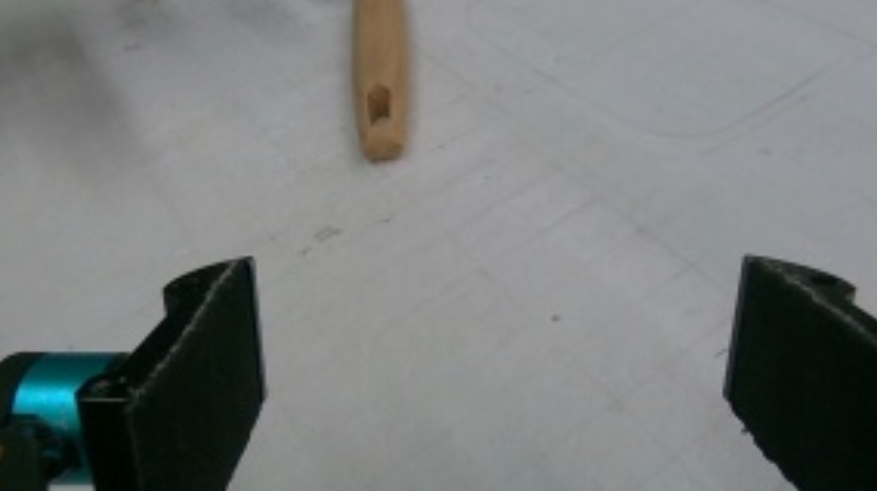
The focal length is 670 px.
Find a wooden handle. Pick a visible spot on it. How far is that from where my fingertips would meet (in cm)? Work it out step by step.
Where the fingertips would meet: at (479, 313), depth ~ 11.2 cm
Wooden handle: at (378, 7), depth ~ 29.1 cm
Ahead = object depth - fingertip depth = 29.1 - 11.2 = 17.9 cm
Right of the fingertips ~ -3.0 cm
Down from the fingertips ~ -12.2 cm
Straight-line distance = sqrt(ahead**2 + right**2 + down**2) = sqrt(17.9**2 + (-3.0)**2 + (-12.2)**2) = 21.9 cm
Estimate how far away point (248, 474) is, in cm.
17.4
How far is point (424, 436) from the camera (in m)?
0.173
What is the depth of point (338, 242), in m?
0.225
